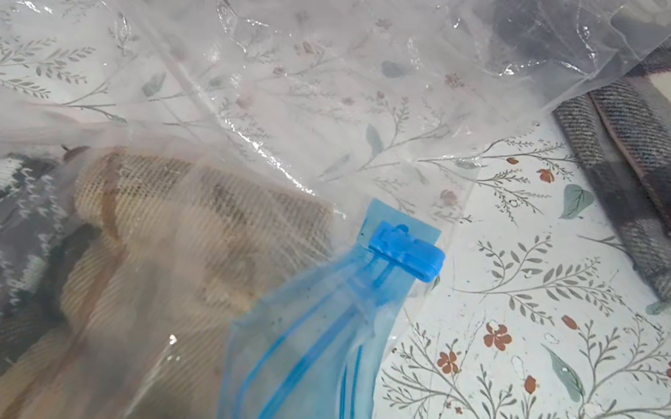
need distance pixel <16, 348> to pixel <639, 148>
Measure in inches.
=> About 15.6 inches apart.
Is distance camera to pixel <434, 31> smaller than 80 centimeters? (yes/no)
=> Yes
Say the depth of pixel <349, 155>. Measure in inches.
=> 12.7 inches, roughly.
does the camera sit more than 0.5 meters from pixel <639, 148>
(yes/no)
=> No
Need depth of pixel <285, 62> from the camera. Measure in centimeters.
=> Estimated at 36.3 centimeters.
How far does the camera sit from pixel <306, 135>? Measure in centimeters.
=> About 32.7 centimeters.
